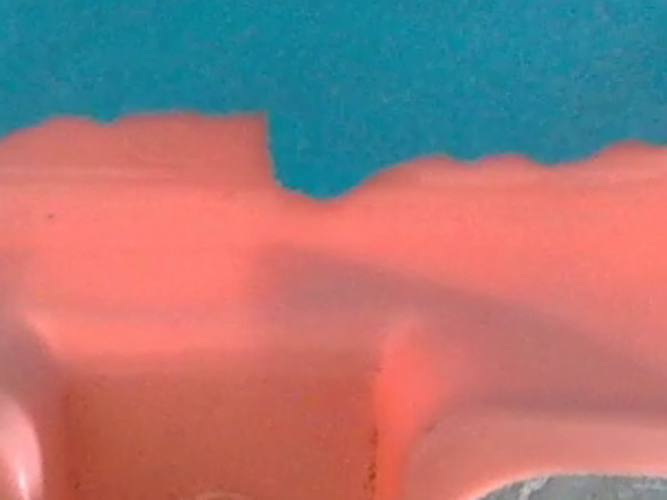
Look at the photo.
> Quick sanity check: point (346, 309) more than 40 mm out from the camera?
yes
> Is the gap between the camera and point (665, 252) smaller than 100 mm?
yes
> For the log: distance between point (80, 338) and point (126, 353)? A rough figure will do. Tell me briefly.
Around 3 mm, point to point.
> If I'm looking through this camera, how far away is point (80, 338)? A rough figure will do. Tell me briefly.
That's 58 mm.
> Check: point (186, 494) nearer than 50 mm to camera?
no
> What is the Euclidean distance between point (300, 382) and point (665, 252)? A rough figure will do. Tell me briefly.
Estimated: 33 mm.
